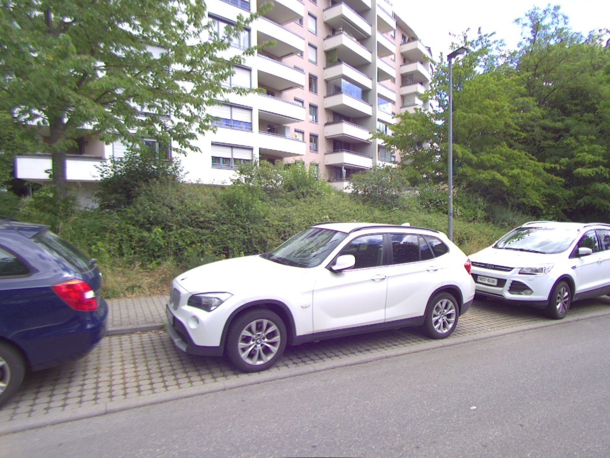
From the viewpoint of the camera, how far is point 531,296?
6.31 metres

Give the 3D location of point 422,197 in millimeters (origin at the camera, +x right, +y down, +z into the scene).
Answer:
(4394, -1111, 13845)

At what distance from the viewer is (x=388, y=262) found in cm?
489

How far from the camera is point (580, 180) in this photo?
17741 millimetres

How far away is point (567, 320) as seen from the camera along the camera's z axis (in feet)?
21.2

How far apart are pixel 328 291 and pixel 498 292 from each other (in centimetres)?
393

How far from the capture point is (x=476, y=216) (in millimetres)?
14264

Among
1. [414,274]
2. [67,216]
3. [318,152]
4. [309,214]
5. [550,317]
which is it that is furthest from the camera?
[318,152]

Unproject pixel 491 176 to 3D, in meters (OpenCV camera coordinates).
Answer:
(8.25, -2.20, 16.21)

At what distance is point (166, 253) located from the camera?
8040mm

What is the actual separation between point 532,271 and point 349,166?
36.0 metres

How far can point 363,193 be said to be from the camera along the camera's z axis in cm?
1208

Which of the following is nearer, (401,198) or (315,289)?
(315,289)

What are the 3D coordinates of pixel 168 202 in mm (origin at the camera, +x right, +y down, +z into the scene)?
(-2938, -544, 8277)

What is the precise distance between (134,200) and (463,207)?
11.2 meters

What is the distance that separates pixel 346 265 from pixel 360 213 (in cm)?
650

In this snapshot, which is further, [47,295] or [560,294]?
[560,294]

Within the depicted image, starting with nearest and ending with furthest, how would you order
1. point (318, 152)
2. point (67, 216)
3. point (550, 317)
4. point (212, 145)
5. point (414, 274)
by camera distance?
point (414, 274), point (550, 317), point (67, 216), point (212, 145), point (318, 152)

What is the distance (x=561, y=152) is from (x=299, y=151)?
19.0 meters

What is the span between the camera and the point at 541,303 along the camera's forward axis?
21.0 ft

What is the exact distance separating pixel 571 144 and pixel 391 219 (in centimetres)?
1176

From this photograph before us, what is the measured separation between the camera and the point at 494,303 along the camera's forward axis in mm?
7353

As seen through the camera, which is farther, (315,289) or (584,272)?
(584,272)
